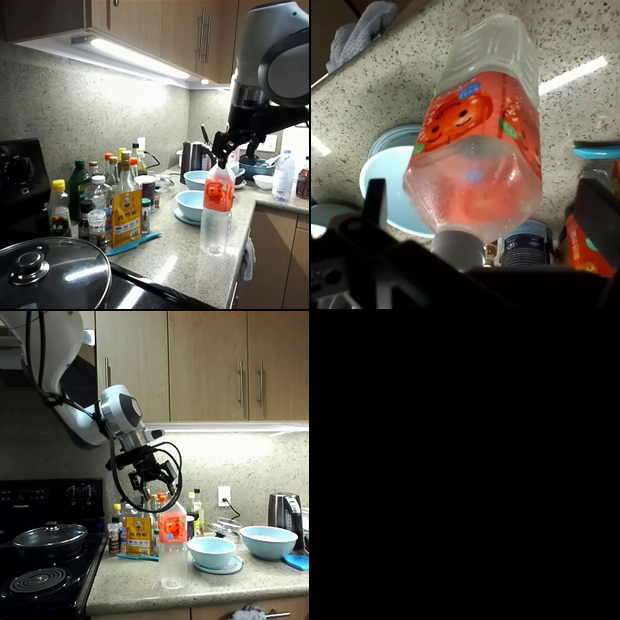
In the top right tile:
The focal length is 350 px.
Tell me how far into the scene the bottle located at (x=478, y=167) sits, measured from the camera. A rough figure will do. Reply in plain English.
The range from the camera to the bottle located at (x=478, y=167) is 22 centimeters.
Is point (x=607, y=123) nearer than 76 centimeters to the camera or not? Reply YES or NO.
YES
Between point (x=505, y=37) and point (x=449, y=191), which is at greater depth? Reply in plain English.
Comparing point (x=449, y=191) and point (x=505, y=37), the more distant object is point (x=505, y=37).
